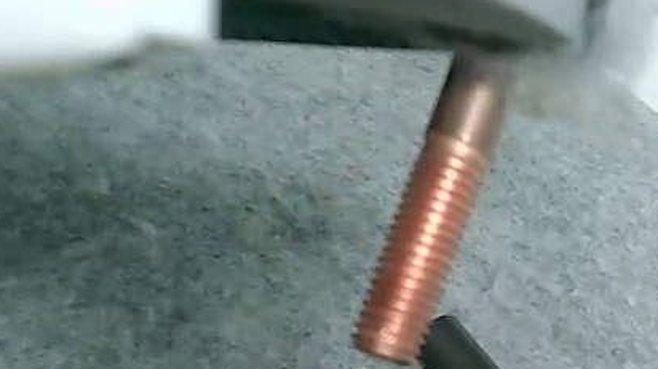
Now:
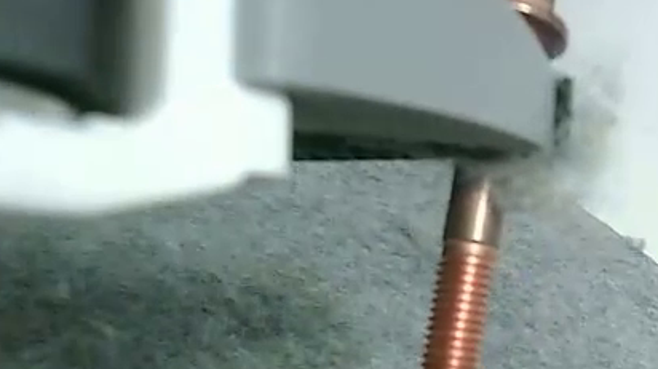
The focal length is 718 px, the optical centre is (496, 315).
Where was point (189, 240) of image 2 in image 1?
[231, 134]
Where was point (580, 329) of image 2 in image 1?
[641, 238]
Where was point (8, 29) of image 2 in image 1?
out of view
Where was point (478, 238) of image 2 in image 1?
moved
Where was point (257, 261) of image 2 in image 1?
[303, 157]
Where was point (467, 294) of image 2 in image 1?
moved
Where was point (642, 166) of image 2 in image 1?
out of view
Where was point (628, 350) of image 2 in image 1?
out of view
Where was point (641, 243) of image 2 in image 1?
out of view
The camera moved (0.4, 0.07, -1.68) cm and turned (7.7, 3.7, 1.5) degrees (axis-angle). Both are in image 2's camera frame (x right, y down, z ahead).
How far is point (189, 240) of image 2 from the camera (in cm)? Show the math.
In image 1: (231, 134)
Lens distortion: small
With the camera's turn undone = (231, 134) rotated by (-7.7, -3.7, -1.5) degrees = (181, 238)
Parallax in x = 181 − 189 = -8 px, too small to triangulate
Depth ≈ 29.9 cm
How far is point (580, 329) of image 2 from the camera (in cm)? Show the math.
In image 1: (641, 238)
Lens distortion: small
With the camera's turn undone = (641, 238) rotated by (-7.7, -3.7, -1.5) degrees = (592, 332)
Parallax in x = 592 − 580 = 12 px
Pixels from centre = 592 − 496 = 96 px
Depth = (focal length × move right − pixels from centre × move ahead) / parallax = (718 × 0.4 − 96 × (-1.68)) / 12 = (287.2 − (-161.28)) / 12 = 448.48 / 12 = 37.4 cm
